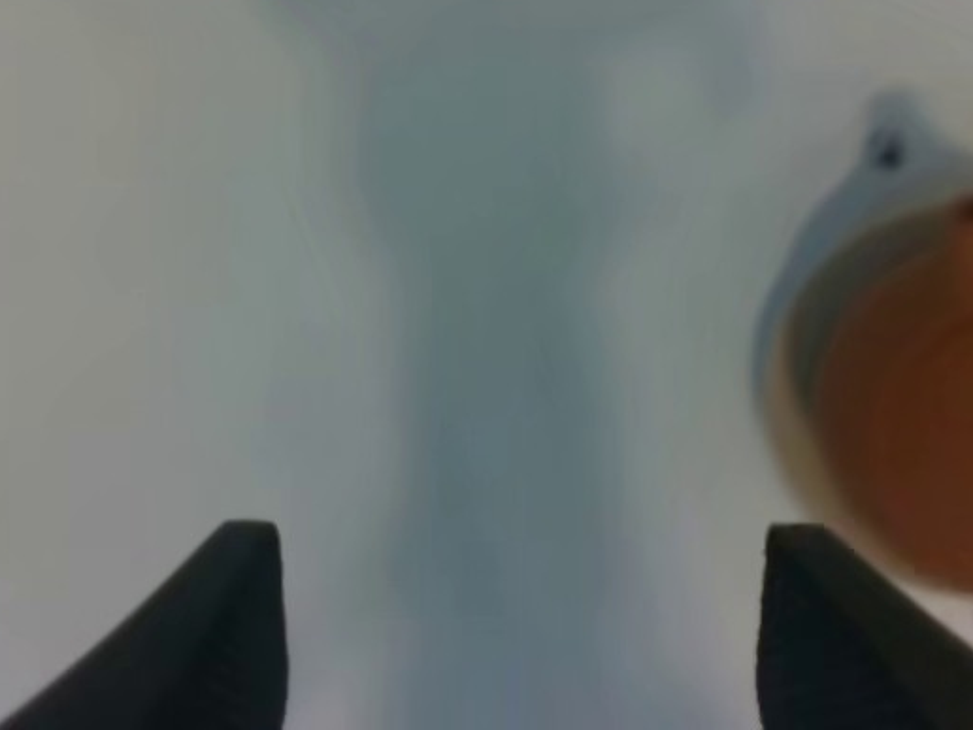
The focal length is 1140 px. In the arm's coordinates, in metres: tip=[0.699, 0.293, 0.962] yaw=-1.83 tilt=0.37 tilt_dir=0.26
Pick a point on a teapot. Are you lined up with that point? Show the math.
Teapot: at (964, 429)
Going straight down, the gripper lands at: (649, 324)
Gap right in the image: about 0.072 m
Gap up in the image: about -0.013 m
Image right, in the arm's axes = (cos(yaw), sin(yaw)) = (cos(-1.83), sin(-1.83)) = (-0.256, -0.967)
Image up, in the arm's axes = (-sin(yaw), cos(yaw)) = (0.967, -0.256)
Move = gap right * image right + gap up * image up = 0.072 * (-0.256, -0.967) + (-0.013) * (0.967, -0.256) = (-0.031, -0.066) m
Goal = tip + move = (0.699, 0.293) + (-0.031, -0.066) = (0.668, 0.227) m
Distance to move = sqrt((-0.031)^2 + (-0.066)^2) = 0.073 m
Lined up (within 0.02 m)? 0.073 >= 0.02, so no
